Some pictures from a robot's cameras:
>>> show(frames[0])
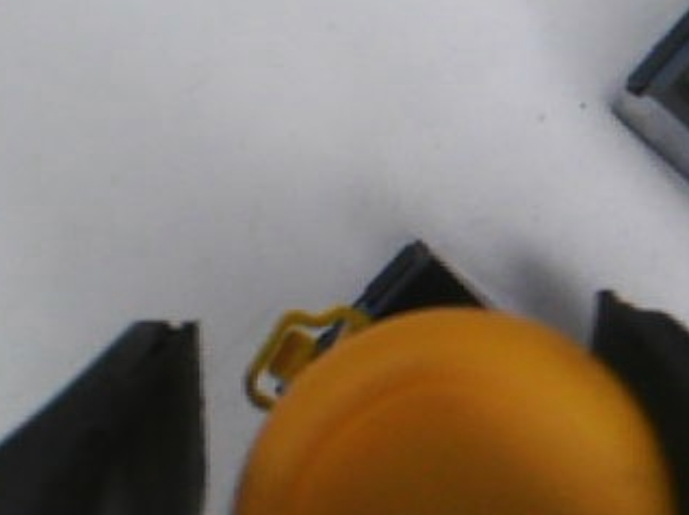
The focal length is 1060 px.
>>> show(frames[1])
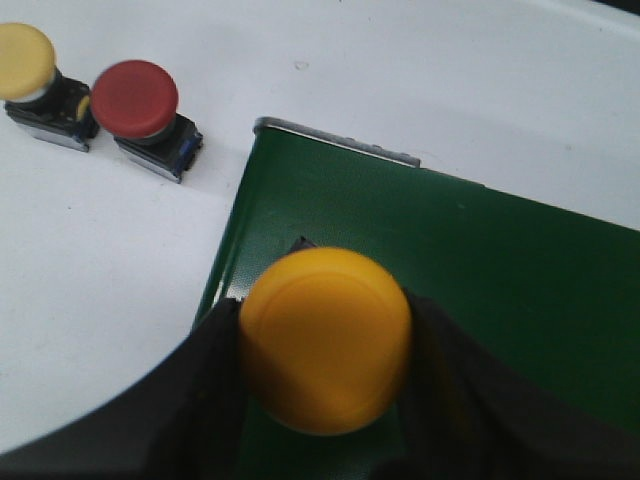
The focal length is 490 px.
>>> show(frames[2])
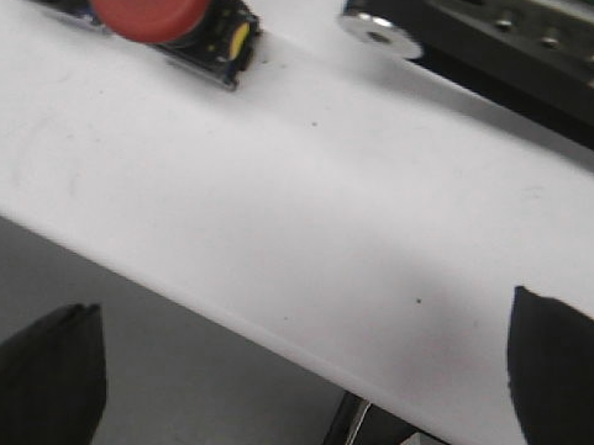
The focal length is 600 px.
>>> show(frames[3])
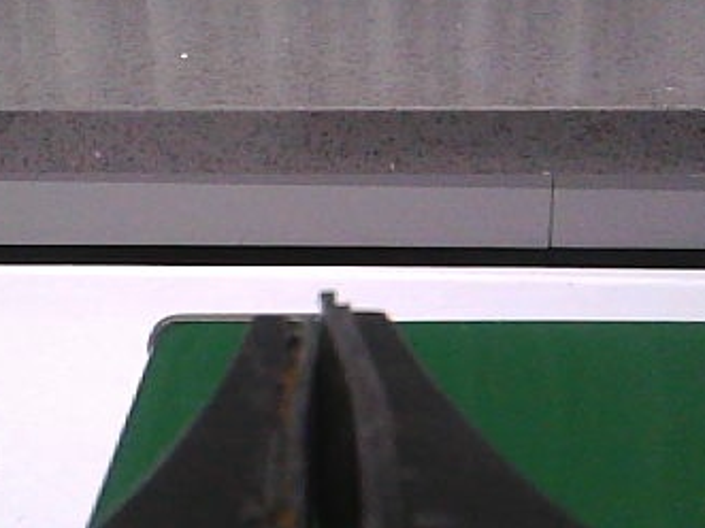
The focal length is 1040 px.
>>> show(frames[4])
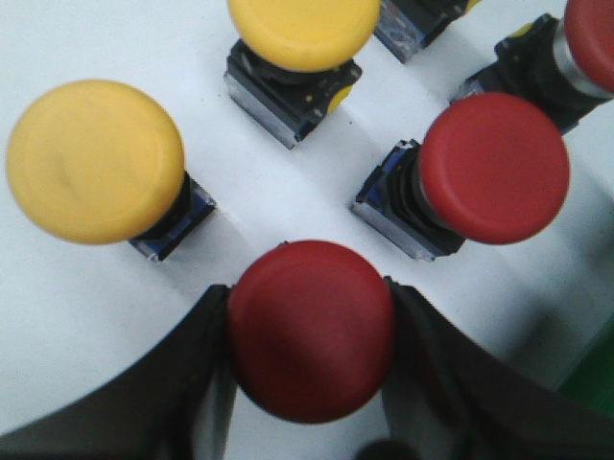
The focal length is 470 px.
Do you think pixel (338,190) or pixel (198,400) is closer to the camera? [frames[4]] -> Pixel (198,400)
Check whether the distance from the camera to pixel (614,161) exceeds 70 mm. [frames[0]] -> Yep
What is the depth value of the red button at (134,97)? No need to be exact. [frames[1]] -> Approx. 220 mm
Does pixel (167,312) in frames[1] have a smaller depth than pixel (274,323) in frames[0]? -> Nope
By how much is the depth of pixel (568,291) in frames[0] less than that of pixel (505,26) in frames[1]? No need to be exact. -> 170 mm
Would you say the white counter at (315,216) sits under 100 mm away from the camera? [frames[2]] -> Nope
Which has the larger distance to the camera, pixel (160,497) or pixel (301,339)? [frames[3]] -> Pixel (301,339)
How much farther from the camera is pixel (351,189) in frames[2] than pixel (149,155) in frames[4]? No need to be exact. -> 136 mm
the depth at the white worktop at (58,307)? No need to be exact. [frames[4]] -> Approx. 168 mm
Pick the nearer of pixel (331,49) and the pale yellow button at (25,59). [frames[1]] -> The pale yellow button at (25,59)
